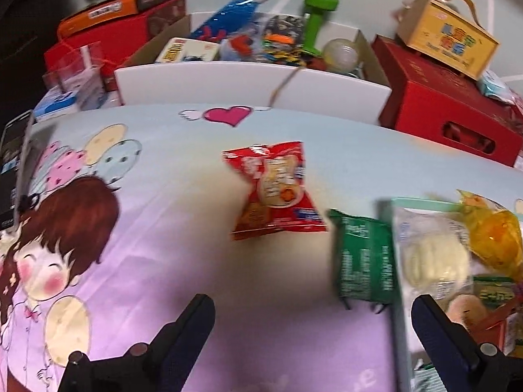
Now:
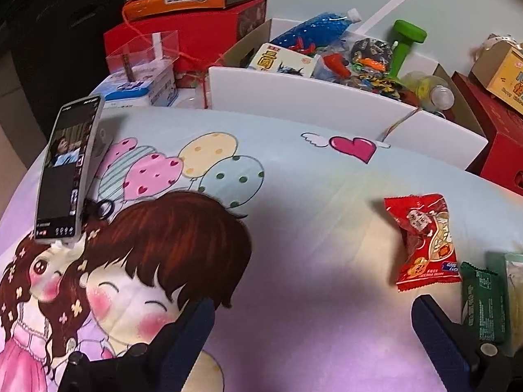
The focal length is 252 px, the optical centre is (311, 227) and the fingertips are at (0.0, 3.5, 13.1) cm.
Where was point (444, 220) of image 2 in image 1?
[280, 161]
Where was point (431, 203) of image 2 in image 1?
[284, 150]
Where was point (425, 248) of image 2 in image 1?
[255, 192]
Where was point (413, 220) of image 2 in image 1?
[245, 166]
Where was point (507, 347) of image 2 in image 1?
[398, 309]
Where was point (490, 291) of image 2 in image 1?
[365, 240]
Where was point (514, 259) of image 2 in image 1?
[411, 206]
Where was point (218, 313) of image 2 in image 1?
[91, 269]
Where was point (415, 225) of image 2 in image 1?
[247, 171]
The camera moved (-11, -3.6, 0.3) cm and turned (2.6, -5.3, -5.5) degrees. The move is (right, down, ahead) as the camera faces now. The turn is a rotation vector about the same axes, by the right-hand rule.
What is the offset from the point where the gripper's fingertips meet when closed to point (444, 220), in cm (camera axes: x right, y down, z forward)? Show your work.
Same point in image 1: (280, 161)
Lens distortion: too large to triangulate
Estimated depth ≈ 18.6 cm
Right of the camera ≈ 10.9 cm
Down from the camera ≈ -0.6 cm
From the fingertips = (right, down, depth) − fingertips = (10.9, -0.6, 18.6) − (0.0, 3.5, 13.1) = (10.9, -4.1, 5.5) cm
Is that point where the fingertips would close? no
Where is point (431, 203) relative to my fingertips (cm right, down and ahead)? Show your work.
Same point in image 1: (284, 150)
Lens distortion: too large to triangulate
Estimated depth ≈ 20.7 cm
Right of the camera ≈ 10.8 cm
Down from the camera ≈ -2.1 cm
From the fingertips = (right, down, depth) − fingertips = (10.8, -2.1, 20.7) − (0.0, 3.5, 13.1) = (10.8, -5.6, 7.6) cm
Is that point where the fingertips would close? no
